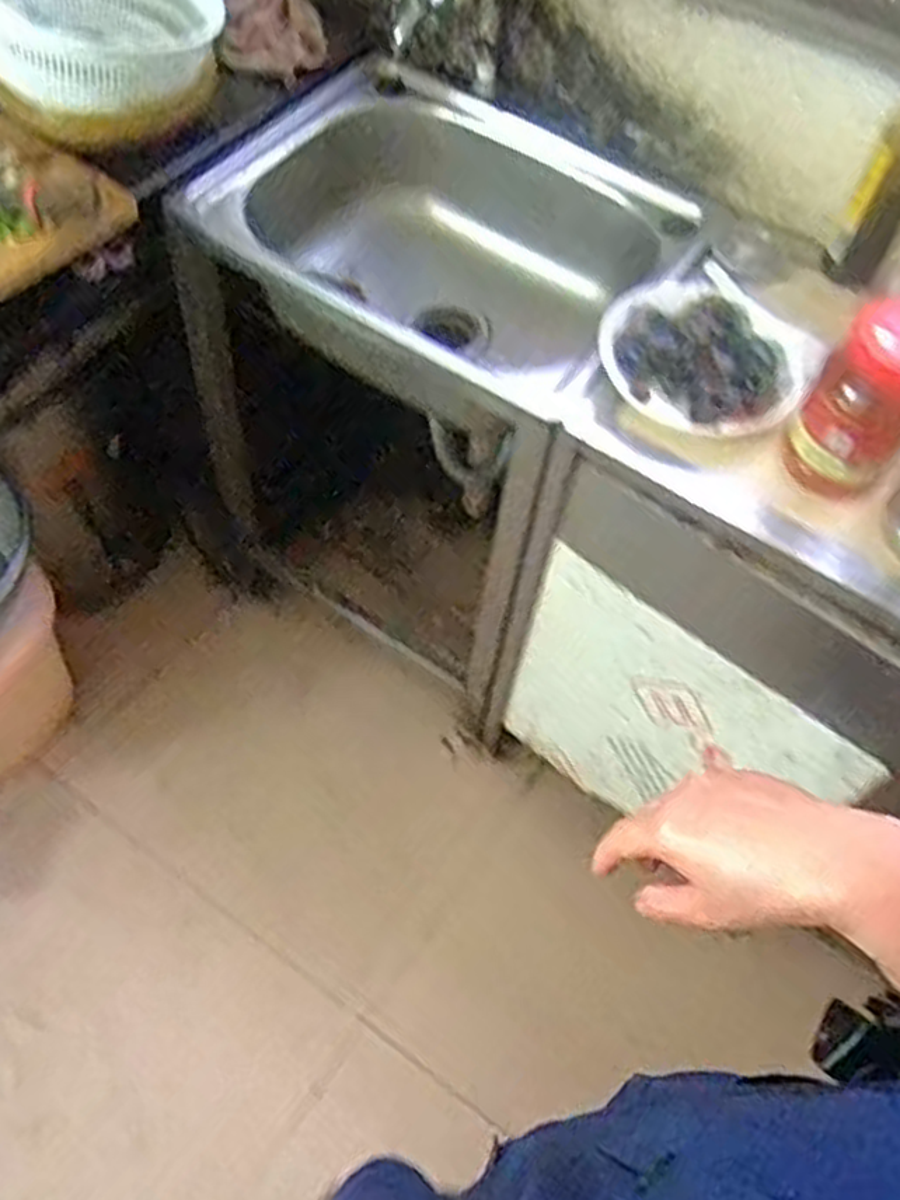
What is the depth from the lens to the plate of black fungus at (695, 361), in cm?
94.5
